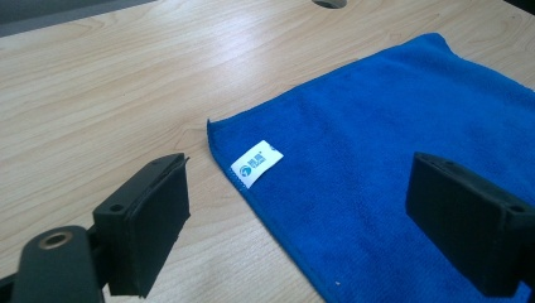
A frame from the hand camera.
- If the camera were level and pointing due north, would the blue cloth seen at <413, 100> be toward the west or east?
- east
- Which half of the picture (left or right) would you mask so that the part of the blue cloth seen at <413, 100> stays visible?
- left
